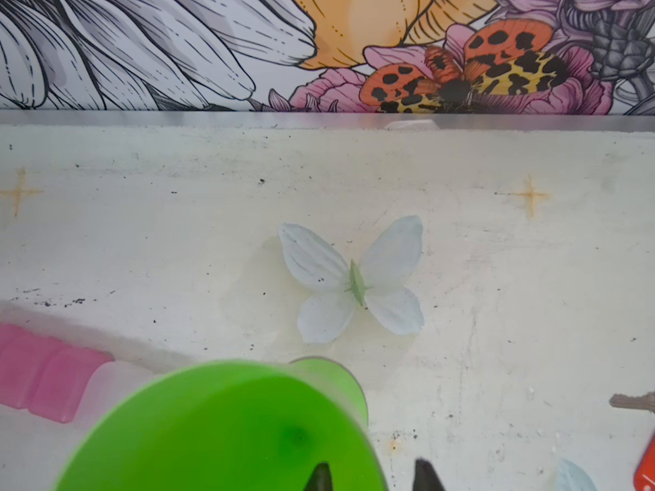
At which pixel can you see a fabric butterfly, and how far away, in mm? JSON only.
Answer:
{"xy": [351, 279], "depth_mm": 260}

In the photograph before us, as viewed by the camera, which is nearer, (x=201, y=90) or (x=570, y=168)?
(x=570, y=168)

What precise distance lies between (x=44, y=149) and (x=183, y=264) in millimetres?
137

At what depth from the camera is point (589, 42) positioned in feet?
0.785

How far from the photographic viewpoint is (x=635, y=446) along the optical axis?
0.217 m

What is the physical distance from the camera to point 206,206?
0.932 feet

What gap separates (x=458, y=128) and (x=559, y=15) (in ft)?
0.293

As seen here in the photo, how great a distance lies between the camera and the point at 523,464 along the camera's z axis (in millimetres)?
221

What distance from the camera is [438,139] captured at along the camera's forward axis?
0.921ft

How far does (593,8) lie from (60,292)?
0.392 metres

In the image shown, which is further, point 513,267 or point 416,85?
point 416,85

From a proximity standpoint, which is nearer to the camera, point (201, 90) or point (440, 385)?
point (440, 385)

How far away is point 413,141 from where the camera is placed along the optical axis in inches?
11.11

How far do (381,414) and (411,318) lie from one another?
2.49 inches

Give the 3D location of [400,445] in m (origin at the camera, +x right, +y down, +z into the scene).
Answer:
(0.049, 0.123, 0.232)

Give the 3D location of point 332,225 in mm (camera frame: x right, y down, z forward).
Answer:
(5, -13, 272)

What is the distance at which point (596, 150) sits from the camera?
267 mm

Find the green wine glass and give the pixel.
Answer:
[197, 466]

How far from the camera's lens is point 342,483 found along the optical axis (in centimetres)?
10.6
